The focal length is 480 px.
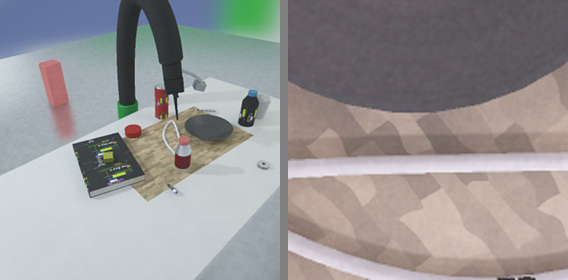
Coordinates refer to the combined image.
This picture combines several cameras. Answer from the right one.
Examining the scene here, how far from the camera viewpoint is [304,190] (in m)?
0.20

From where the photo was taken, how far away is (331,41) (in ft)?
0.54

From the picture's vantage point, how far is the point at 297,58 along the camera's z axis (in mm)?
162

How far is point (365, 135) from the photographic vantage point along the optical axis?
0.615ft
